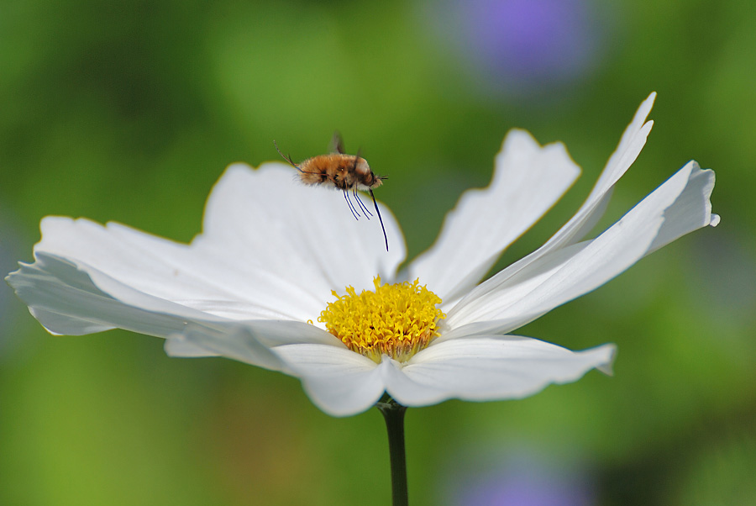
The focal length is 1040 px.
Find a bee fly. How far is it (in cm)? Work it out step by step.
Location: (341, 176)
Edge pixels: (274, 140), (387, 236)
Apparent span = √((387 - 274)² + (236 - 140)²) = 148 px
Actual span ≈ 1.8 cm
Depth = focal length × actual span / apparent span = 1040 × 1.8 / 148 = 12.6 cm
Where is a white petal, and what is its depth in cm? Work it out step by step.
Location: (133, 309)
Edge pixels: (10, 284), (338, 342)
Apparent span = √((338 - 10)² + (342 - 284)²) = 333 px
Actual span ≈ 3.3 cm
Depth = focal length × actual span / apparent span = 1040 × 3.3 / 333 = 10.3 cm
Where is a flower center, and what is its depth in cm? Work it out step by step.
Location: (385, 319)
Edge pixels: (319, 321), (445, 316)
Apparent span = √((445 - 319)² + (321 - 316)²) = 126 px
Actual span ≈ 1.4 cm
Depth = focal length × actual span / apparent span = 1040 × 1.4 / 126 = 11.6 cm
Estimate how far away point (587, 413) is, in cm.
16.8
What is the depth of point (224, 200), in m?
0.15
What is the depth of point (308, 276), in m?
0.14
